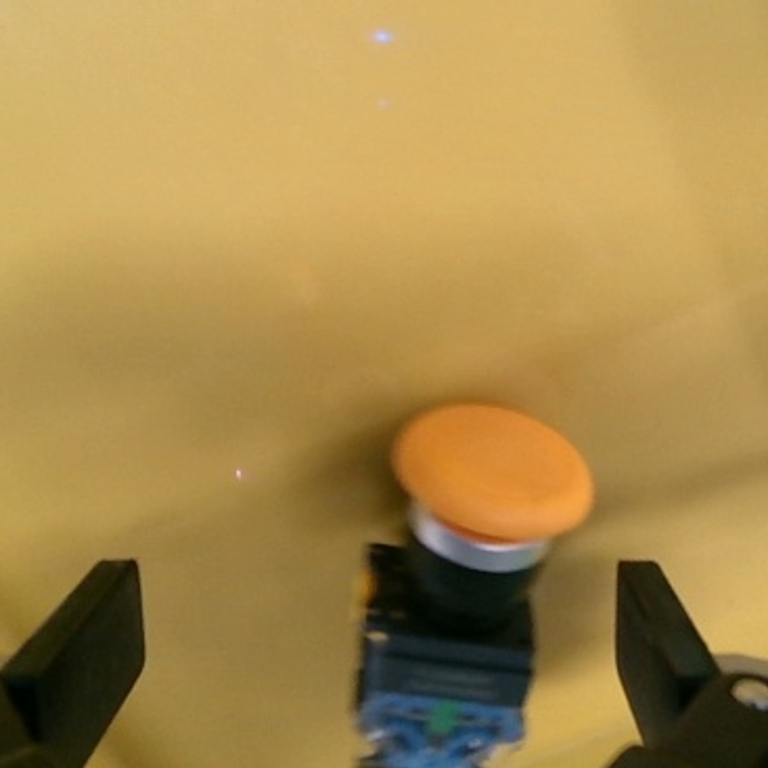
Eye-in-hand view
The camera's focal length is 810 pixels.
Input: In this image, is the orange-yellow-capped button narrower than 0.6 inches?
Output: Nope
